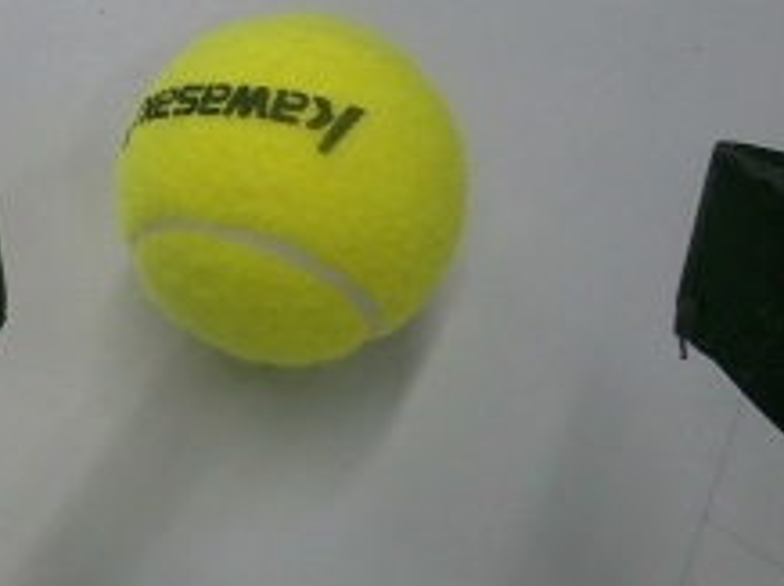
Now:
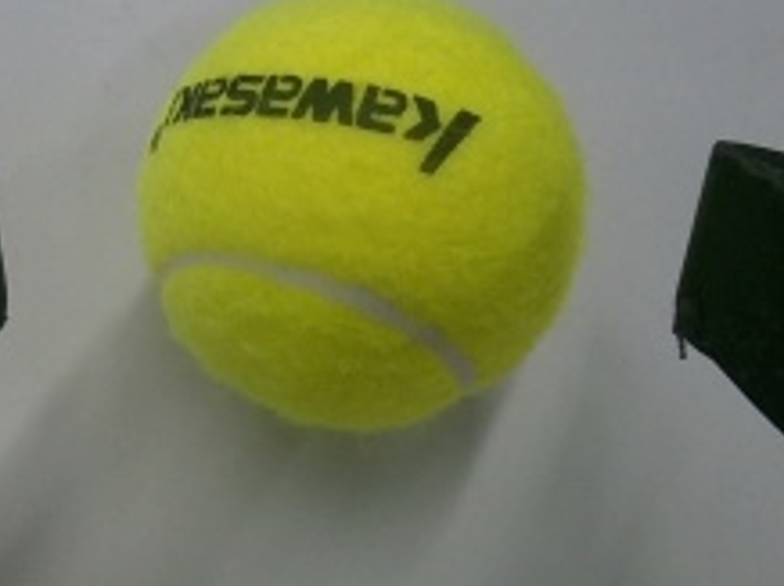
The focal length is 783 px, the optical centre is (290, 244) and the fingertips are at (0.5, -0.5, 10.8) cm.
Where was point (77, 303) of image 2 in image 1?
[70, 279]
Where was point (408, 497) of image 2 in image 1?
[343, 429]
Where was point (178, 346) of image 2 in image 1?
[148, 303]
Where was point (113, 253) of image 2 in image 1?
[100, 238]
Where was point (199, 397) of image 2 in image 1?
[166, 345]
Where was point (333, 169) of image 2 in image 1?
[253, 152]
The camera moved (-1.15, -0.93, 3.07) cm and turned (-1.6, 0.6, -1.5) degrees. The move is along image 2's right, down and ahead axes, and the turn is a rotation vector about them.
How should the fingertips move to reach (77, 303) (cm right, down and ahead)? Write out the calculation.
Same point in image 1: (70, 279)
Lens distortion: small
With the camera's turn undone = (70, 279) rotated by (1.6, -0.6, 1.5) degrees = (61, 251)
Parallax in y = 251 − 303 = -52 px
Pixels from centre = 251 − 244 = 7 px
Depth = (focal length × move down − pixels from centre × move ahead) / parallax = (783 × (-0.93) − 7 × 3.07) / (-52) = (-728.19 − 21.49) / (-52) = -749.68 / (-52) = 14.4 cm
Right of the camera = (x − centre x) × depth / focal length = (77 − 290) × 14.4 / 783 = -3.9 cm
Down from the camera = (y − centre y) × depth / focal length = (303 − 244) × 14.4 / 783 = 1.1 cm
From the fingertips = (right, down, depth) − fingertips = (-3.9, 1.1, 14.4) − (0.5, -0.5, 10.8) = (-4.4, 1.6, 3.6) cm
If I closed now, would that point be between the fingertips? no
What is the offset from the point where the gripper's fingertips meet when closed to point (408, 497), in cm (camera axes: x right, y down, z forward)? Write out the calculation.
Same point in image 1: (343, 429)
Lens distortion: small
With the camera's turn undone = (343, 429) rotated by (1.6, -0.6, 1.5) degrees = (330, 407)
Parallax in y = 407 − 497 = -90 px
Pixels from centre = 407 − 244 = 163 px
Depth = (focal length × move down − pixels from centre × move ahead) / parallax = (783 × (-0.93) − 163 × 3.07) / (-90) = (-728.19 − 500.41) / (-90) = -1228.6 / (-90) = 13.7 cm
Right of the camera = (x − centre x) × depth / focal length = (408 − 290) × 13.7 / 783 = 2.1 cm
Down from the camera = (y − centre y) × depth / focal length = (497 − 244) × 13.7 / 783 = 4.4 cm
From the fingertips = (right, down, depth) − fingertips = (2.1, 4.4, 13.7) − (0.5, -0.5, 10.8) = (1.6, 4.9, 2.9) cm
If I closed now, would that point be between the fingertips? no
